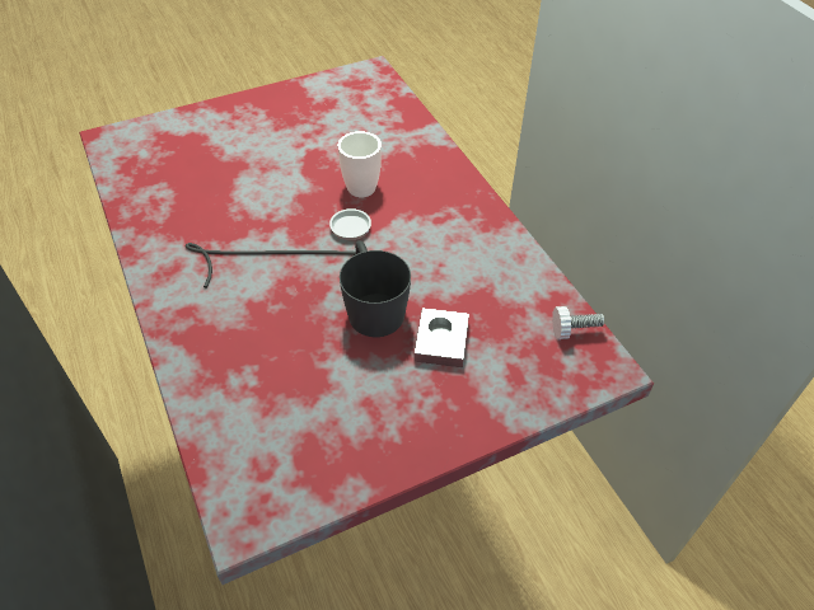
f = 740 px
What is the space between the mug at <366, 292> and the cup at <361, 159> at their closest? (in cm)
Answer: 12.5
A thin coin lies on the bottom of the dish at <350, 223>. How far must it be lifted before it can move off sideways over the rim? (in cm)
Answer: 0.8
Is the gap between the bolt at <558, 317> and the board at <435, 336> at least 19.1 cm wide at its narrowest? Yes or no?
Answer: no
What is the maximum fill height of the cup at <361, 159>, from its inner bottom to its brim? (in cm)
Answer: 6.9
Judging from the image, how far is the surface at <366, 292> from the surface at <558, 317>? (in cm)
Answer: 23.3
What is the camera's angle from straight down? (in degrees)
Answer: 40
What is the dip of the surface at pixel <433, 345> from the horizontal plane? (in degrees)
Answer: 0
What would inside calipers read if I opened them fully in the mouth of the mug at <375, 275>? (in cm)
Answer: 7.9
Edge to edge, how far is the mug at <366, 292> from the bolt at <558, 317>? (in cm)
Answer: 17.1
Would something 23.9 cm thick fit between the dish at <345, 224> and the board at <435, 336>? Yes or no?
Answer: no
